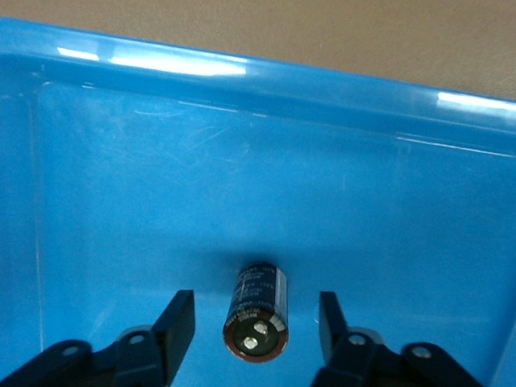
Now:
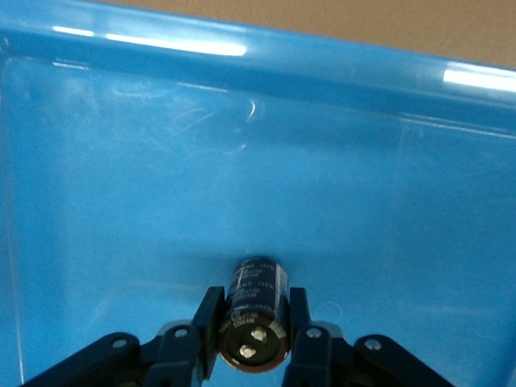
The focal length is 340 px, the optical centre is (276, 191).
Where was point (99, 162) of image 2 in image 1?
[121, 174]
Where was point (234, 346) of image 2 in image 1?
[239, 338]
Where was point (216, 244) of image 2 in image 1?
[225, 247]
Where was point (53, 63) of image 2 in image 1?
[83, 86]
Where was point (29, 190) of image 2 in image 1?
[57, 197]
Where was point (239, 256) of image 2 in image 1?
[245, 256]
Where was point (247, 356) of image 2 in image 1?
[250, 347]
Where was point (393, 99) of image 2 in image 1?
[383, 119]
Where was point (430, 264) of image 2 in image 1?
[419, 266]
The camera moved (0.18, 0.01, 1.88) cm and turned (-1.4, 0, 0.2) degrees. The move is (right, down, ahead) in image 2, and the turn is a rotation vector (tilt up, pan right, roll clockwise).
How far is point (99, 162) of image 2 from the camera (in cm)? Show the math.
In image 1: (121, 174)
Lens distortion: small
Corrected for the turn = (121, 174) rotated by (1.4, 0, -0.2) degrees = (121, 166)
Parallax in x = 121 - 99 = 22 px
Pixels from centre = 121 - 276 = -155 px
Depth = (focal length · move right - pixels from centre · move ahead) / parallax = (340 · 0.18 - (-155) · 1.88) / 22 = (61.2 - (-291.4)) / 22 = 352.6 / 22 = 16.0 cm
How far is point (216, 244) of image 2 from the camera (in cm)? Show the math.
In image 1: (225, 247)
Lens distortion: small
Corrected for the turn = (225, 247) rotated by (1.4, 0, -0.2) degrees = (225, 239)
Parallax in x = 225 - 216 = 9 px, too small to triangulate
Estimated depth ≈ 17.4 cm
